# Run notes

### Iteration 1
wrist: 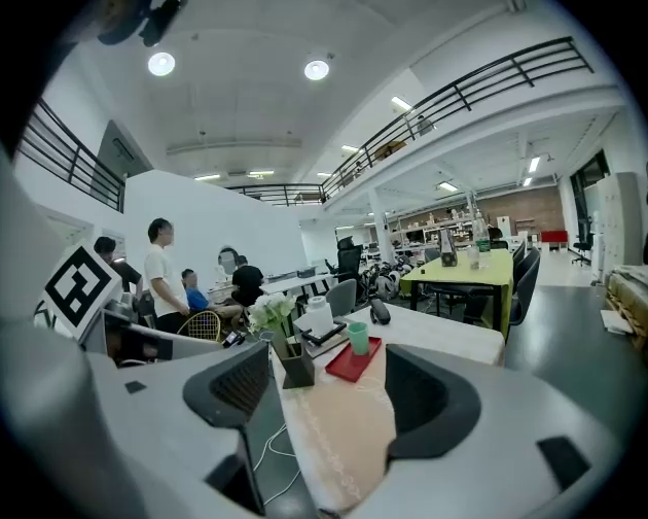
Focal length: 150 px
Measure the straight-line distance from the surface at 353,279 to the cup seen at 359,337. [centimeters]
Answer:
~66 cm
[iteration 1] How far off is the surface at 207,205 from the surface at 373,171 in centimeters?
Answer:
~351 cm

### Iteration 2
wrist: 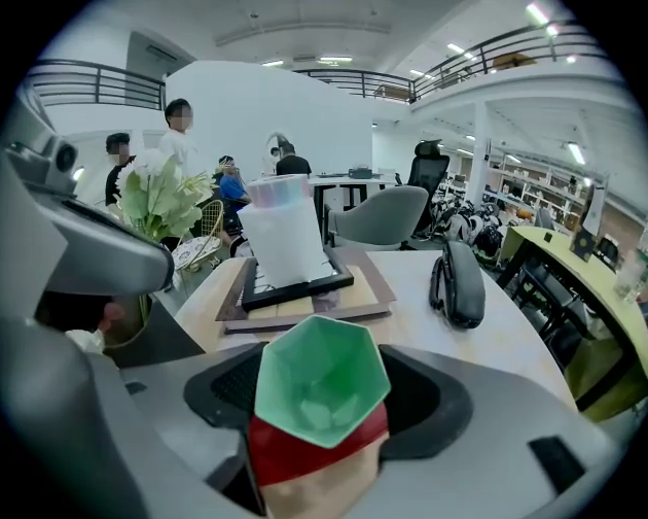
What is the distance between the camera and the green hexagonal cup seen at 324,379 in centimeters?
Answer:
~12 cm
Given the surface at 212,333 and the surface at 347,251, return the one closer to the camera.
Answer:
the surface at 212,333
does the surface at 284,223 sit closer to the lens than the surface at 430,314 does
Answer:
yes
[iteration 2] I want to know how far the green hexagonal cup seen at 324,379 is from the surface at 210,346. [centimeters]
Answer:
~16 cm
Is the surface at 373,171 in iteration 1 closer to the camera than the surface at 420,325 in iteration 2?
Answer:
no
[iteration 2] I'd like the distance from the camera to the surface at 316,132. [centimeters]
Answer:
~203 cm
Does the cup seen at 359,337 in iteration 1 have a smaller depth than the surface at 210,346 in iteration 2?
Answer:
no
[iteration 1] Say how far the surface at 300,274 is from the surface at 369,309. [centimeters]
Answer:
~114 cm
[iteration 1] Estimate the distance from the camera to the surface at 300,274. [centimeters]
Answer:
~178 cm
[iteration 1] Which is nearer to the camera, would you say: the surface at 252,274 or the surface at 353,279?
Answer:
the surface at 353,279
